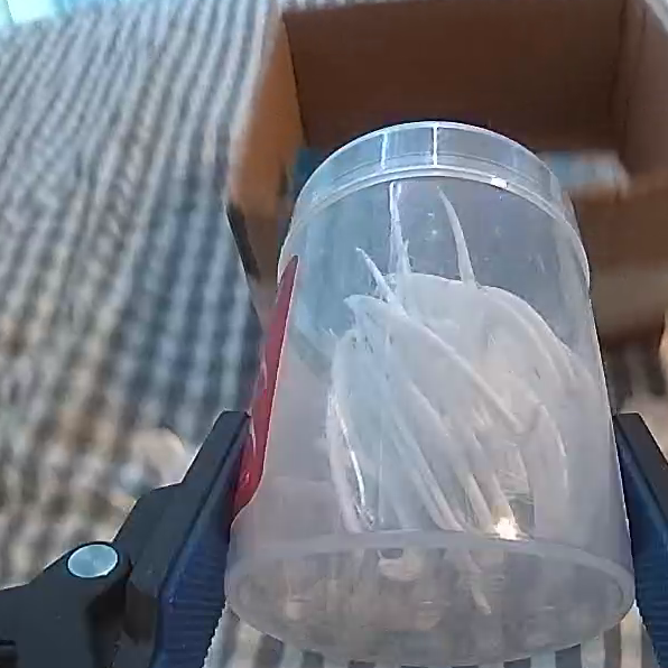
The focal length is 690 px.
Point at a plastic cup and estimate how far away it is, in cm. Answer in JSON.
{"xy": [433, 488], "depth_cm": 8.0}
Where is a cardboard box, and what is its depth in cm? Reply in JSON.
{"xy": [545, 67], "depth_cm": 42.4}
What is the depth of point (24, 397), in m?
0.30
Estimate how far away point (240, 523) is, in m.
0.09
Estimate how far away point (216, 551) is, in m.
0.08
